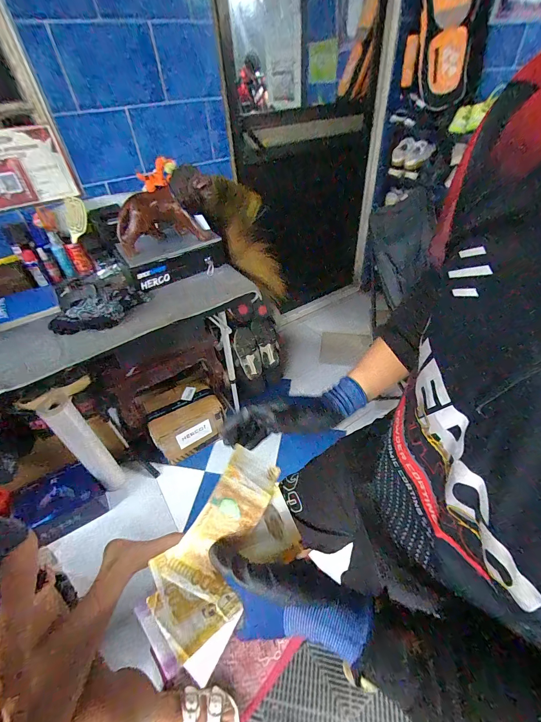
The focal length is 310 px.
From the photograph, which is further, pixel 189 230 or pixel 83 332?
pixel 189 230

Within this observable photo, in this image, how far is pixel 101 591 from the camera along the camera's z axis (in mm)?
665

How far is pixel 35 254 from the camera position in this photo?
103.2 centimetres

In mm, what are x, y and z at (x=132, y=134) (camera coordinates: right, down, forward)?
(-496, -817, 1114)

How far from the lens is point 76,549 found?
112.1cm

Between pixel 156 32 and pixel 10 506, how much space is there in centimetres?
142.7

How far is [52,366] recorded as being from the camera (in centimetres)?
79.2

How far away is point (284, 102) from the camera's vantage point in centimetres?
220.6

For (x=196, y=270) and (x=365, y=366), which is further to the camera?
(x=196, y=270)

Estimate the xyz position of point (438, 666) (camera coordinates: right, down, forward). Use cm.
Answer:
(14.3, 25.9, 26.2)

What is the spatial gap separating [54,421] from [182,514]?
64.7 cm

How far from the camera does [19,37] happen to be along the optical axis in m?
0.82

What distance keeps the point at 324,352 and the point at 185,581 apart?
59.24 inches

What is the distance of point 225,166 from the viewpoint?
1.25 metres

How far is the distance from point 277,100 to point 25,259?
6.946 feet

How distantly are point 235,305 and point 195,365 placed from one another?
15.09 inches

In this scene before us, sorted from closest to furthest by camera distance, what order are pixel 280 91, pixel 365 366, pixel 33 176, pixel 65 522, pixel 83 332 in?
1. pixel 365 366
2. pixel 83 332
3. pixel 33 176
4. pixel 65 522
5. pixel 280 91

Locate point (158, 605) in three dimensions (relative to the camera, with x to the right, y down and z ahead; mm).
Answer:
(-106, 233, 294)

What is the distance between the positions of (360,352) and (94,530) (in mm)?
1499

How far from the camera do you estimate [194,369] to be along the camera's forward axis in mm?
1297

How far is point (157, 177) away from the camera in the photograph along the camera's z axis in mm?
932

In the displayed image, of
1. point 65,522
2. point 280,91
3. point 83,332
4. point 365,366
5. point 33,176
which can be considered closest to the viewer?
point 365,366

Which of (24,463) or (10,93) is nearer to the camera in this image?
(10,93)
